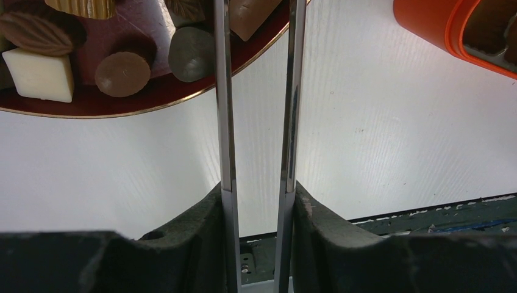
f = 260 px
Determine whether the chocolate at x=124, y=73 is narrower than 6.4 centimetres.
Yes
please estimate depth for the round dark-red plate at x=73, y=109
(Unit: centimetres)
16.0
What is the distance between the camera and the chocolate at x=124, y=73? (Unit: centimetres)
15.3
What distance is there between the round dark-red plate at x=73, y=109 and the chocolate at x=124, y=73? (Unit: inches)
1.6
